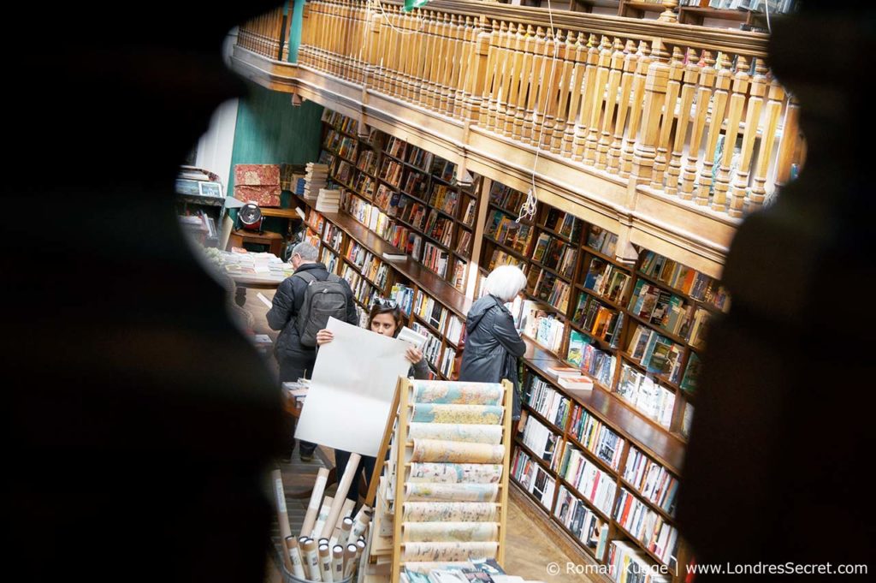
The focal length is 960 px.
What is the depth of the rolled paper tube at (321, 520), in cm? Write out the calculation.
Edges: (330, 496), (314, 538)
True size ≈ 22.8 cm
Size in pixels = √((330 − 314)² + (538 − 496)²) = 45 px
Distance from the camera = focal length × true size / size in pixels = 960 × 22.8 / 45 = 486.4 cm
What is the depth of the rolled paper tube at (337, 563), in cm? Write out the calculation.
Edges: (337, 544), (336, 582)
True size ≈ 18.2 cm
Size in pixels = √((337 − 336)² + (582 − 544)²) = 38 px
Distance from the camera = focal length × true size / size in pixels = 960 × 18.2 / 38 = 459.8 cm
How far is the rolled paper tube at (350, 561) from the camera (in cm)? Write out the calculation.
Edges: (352, 544), (346, 578)
True size ≈ 16.5 cm
Size in pixels = √((352 − 346)² + (578 − 544)²) = 35 px
Distance from the camera = focal length × true size / size in pixels = 960 × 16.5 / 35 = 452.6 cm
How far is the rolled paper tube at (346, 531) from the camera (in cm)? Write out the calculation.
Edges: (349, 517), (341, 545)
True size ≈ 14.5 cm
Size in pixels = √((349 − 341)² + (545 − 517)²) = 29 px
Distance from the camera = focal length × true size / size in pixels = 960 × 14.5 / 29 = 480.0 cm
